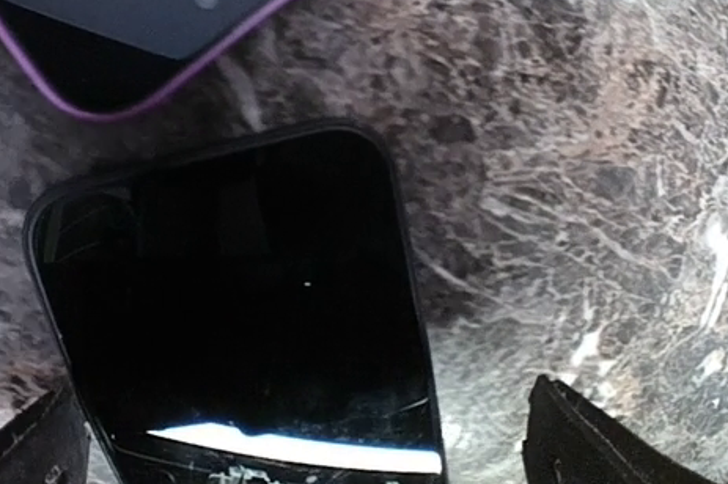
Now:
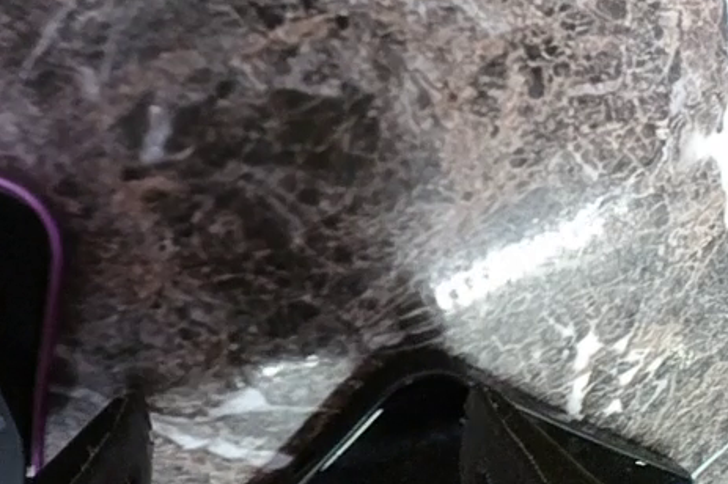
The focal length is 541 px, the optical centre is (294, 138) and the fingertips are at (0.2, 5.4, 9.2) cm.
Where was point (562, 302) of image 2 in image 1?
[599, 280]
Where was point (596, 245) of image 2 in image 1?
[637, 250]
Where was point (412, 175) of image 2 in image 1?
[581, 90]
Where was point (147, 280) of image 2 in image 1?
[386, 17]
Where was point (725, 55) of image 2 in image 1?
out of view
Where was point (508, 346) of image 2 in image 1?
[553, 289]
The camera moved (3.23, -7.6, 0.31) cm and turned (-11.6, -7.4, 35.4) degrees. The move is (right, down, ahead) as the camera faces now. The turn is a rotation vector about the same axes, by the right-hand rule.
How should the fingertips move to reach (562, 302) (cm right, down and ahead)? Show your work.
Match in image 1: (599, 280)
Lens distortion: too large to triangulate
Depth by eye ≈ 10.3 cm
Right of the camera ≈ 5.8 cm
Down from the camera ≈ 3.5 cm
From the fingertips = (right, down, depth) - fingertips = (5.8, 3.5, 10.3) - (0.2, 5.4, 9.2) = (5.6, -1.9, 1.1) cm
Between the fingers? no
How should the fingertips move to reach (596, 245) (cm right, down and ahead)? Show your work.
Match in image 1: (637, 250)
Lens distortion: too large to triangulate
Depth by eye ≈ 10.1 cm
Right of the camera ≈ 6.4 cm
Down from the camera ≈ 2.3 cm
From the fingertips = (right, down, depth) - fingertips = (6.4, 2.3, 10.1) - (0.2, 5.4, 9.2) = (6.2, -3.1, 0.9) cm
Between the fingers? no
